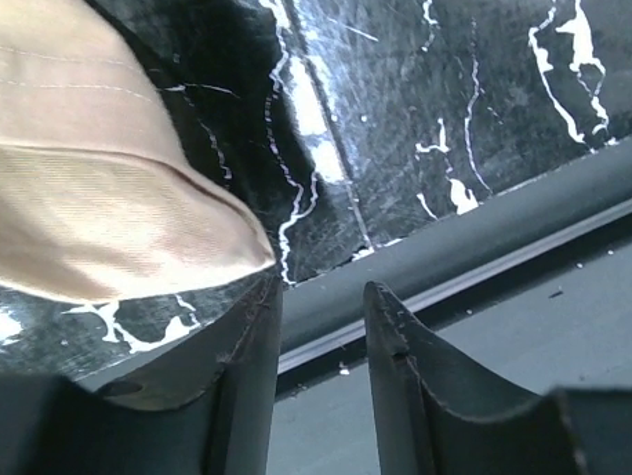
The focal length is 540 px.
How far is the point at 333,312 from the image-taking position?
0.611 feet

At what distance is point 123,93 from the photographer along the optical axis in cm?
12.3

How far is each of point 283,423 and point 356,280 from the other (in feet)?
0.206

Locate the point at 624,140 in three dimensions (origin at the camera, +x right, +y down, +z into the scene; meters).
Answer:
(0.103, -0.032, 0.175)

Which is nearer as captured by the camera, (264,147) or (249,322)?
(249,322)

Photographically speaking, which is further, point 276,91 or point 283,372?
point 283,372

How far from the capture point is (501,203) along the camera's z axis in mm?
179

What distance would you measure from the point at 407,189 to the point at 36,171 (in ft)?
0.340

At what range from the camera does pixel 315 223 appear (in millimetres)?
164

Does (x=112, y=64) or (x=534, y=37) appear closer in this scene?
(x=112, y=64)

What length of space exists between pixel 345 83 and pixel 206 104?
0.123ft

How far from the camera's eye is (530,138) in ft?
0.546

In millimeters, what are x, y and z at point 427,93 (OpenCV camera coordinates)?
(32, -41, 152)

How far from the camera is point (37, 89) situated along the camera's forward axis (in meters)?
0.120

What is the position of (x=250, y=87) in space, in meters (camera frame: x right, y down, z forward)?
(-0.017, -0.039, 0.140)

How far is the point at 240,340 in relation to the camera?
10.0cm

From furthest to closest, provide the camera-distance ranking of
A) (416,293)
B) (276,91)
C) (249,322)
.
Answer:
(416,293) → (276,91) → (249,322)

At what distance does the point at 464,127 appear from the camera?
0.523 ft

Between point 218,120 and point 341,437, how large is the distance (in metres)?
0.133

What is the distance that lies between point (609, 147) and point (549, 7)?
0.055m

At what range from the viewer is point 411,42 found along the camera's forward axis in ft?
0.470

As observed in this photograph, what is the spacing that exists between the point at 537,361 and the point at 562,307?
2.6 cm

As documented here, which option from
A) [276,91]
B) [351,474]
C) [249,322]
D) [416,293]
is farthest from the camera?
[351,474]
